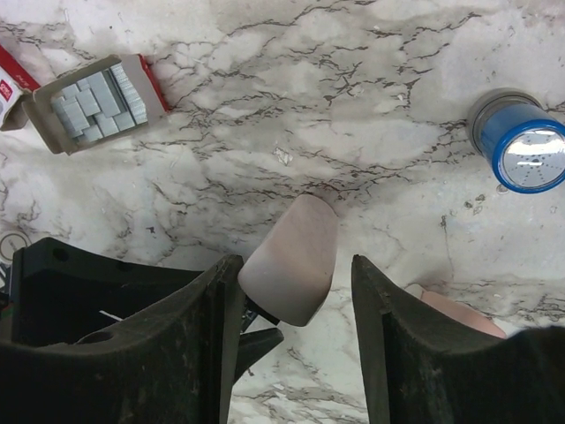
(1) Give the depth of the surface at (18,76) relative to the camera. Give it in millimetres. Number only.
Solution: 242
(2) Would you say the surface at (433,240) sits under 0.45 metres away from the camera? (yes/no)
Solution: yes
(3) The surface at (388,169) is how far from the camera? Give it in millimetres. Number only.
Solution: 208
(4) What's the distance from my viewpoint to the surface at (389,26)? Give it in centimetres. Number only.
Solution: 18.0
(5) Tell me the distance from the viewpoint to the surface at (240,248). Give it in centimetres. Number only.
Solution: 26.0
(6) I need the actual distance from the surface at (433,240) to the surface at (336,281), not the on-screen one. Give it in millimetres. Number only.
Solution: 67
